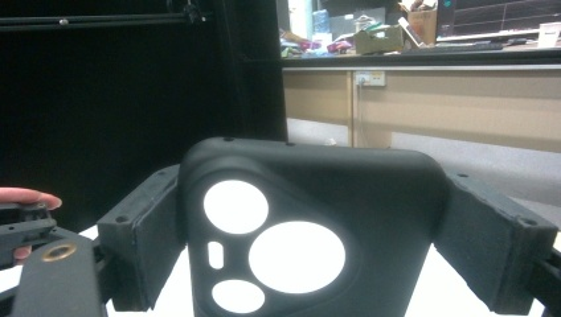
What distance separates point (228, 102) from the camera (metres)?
1.61 m.
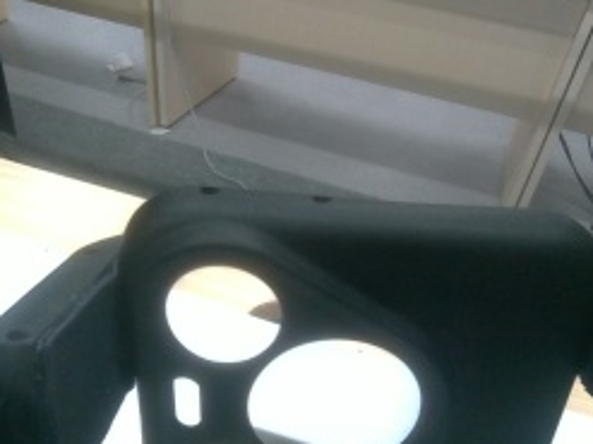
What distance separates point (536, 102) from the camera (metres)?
1.39 m.
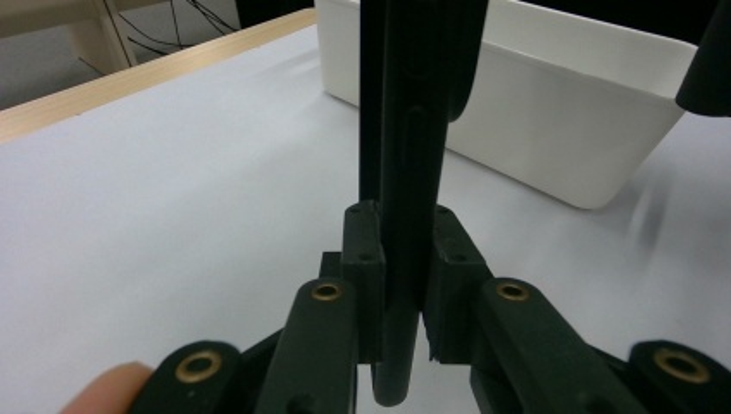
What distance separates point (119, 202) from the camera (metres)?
0.25 m.
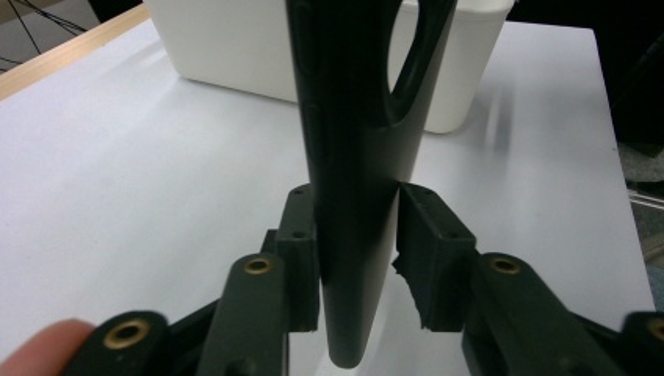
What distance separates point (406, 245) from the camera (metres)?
0.09 m.
